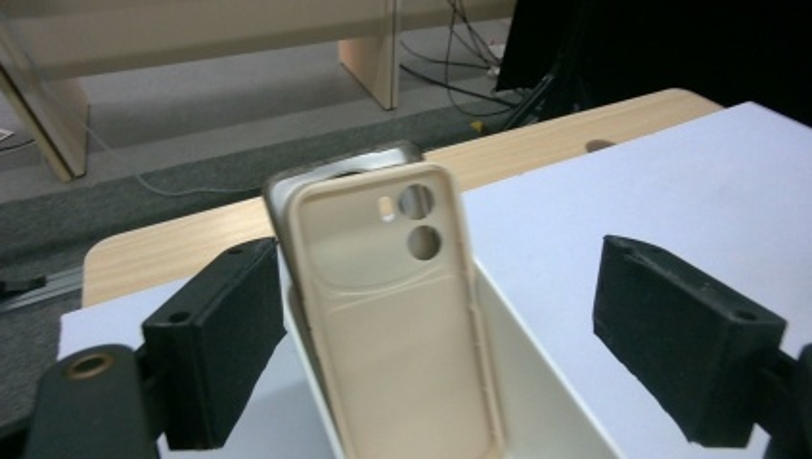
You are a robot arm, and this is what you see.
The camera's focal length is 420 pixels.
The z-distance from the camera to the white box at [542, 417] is 19 cm.
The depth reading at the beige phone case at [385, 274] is 20 cm.
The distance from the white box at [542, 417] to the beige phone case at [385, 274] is 10 cm.
